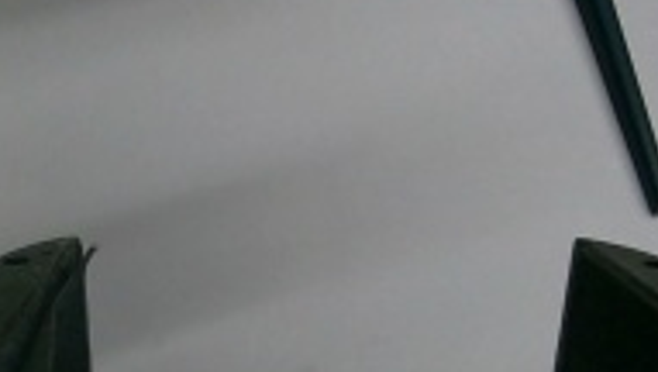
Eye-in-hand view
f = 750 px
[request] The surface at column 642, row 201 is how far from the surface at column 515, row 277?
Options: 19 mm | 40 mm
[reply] 40 mm
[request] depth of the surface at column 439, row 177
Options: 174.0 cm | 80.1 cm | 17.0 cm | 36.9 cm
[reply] 17.0 cm
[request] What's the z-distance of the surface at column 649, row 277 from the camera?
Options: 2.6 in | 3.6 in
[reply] 3.6 in
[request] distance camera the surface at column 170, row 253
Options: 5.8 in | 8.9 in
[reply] 5.8 in
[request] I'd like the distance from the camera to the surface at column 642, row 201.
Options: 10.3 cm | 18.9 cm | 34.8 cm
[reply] 18.9 cm
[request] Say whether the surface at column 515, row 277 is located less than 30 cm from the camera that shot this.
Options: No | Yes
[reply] Yes
